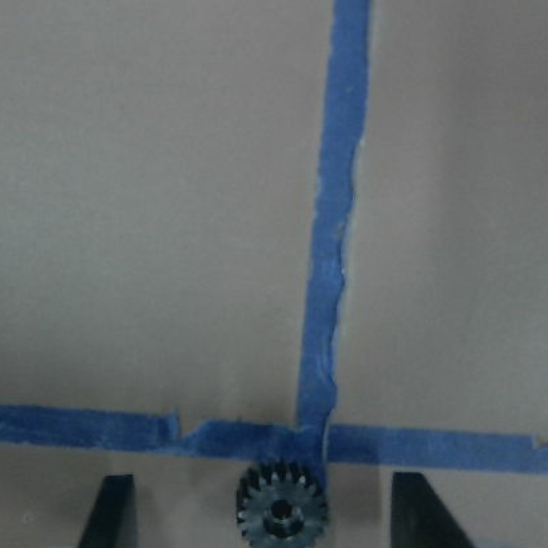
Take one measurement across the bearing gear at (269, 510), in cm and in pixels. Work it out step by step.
Real span ~ 2.2 cm
Endpoints: (237, 510), (326, 510)
Apparent span = 326 - 237 = 89 px
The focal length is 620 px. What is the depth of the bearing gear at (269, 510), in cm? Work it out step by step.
Distance from the camera = focal length * real span / apparent span = 620 * 2.2 / 89 = 15.3 cm
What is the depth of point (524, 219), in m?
0.150
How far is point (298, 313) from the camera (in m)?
0.152
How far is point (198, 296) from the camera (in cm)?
15.2
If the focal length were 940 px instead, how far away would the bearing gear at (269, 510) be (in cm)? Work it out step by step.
Distance from the camera = focal length * real span / apparent span = 940 * 2.2 / 89 = 23.2 cm
